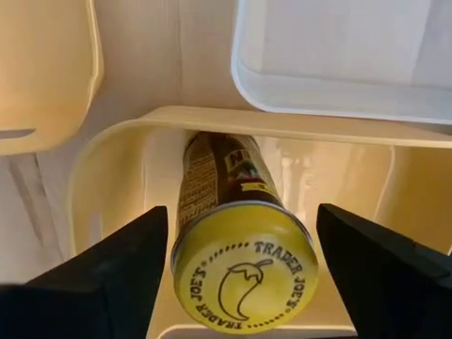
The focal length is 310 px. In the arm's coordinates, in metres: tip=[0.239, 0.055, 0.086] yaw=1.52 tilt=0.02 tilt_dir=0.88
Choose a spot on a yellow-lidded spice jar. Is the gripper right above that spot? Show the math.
Yellow-lidded spice jar: pixel (238, 268)
Spot straight below the gripper: (242, 220)
Gap right in the picture ≈ -0.003 m
Gap up in the picture ≈ -0.007 m
Picture right, in the arm's axes = (cos(yaw), sin(yaw)) = (cos(1.52), sin(1.52)) = (0.051, 0.999)
Picture up, in the arm's axes = (-sin(yaw), cos(yaw)) = (-0.999, 0.051)
Move = gap right × picture right + gap up × picture up = -0.003 × (0.051, 0.999) + (-0.007) × (-0.999, 0.051) = (0.007, -0.003) m
Goal = tip + move = (0.239, 0.055) + (0.007, -0.003) = (0.246, 0.052) m
Distance to move = √(0.007² + (-0.003)²) = 0.008 m
Lined up (within 0.02 m)? 0.008 < 0.02, so yes
